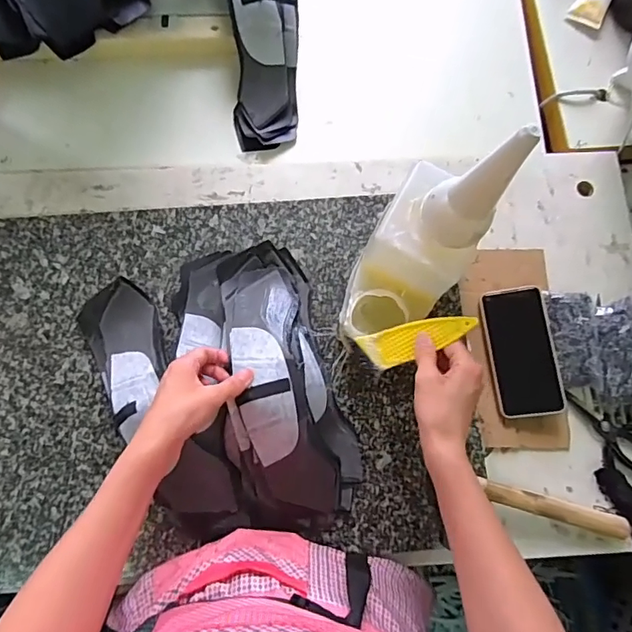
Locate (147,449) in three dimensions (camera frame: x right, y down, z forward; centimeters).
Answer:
(-14.6, 11.6, 41.2)

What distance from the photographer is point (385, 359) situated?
53.4 cm

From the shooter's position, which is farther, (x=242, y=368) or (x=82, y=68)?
(x=82, y=68)

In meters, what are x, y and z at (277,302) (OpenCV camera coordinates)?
(-0.045, -0.015, 0.560)

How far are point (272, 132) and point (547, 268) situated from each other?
426mm

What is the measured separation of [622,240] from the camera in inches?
27.47

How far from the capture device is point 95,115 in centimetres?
73.9

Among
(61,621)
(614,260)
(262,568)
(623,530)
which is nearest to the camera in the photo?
(61,621)

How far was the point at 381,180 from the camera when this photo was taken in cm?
69.6

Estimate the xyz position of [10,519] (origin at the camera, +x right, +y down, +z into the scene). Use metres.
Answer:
(-0.354, 0.235, 0.543)

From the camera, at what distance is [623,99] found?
2.431 ft

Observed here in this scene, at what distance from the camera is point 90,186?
650 millimetres

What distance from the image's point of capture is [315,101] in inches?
29.42

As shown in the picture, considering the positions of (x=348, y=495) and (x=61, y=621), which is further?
(x=348, y=495)

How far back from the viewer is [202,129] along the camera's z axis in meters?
0.726

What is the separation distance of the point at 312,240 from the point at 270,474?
0.301 metres

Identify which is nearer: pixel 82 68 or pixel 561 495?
pixel 561 495

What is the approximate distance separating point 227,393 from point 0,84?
62.1cm

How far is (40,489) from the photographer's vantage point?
21.75 inches

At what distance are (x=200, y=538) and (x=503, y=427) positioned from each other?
39.1 cm

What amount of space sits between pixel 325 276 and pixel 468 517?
1.085 ft

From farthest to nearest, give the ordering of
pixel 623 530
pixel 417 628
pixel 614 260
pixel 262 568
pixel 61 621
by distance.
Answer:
pixel 614 260, pixel 623 530, pixel 417 628, pixel 262 568, pixel 61 621

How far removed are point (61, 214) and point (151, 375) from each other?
0.270 m
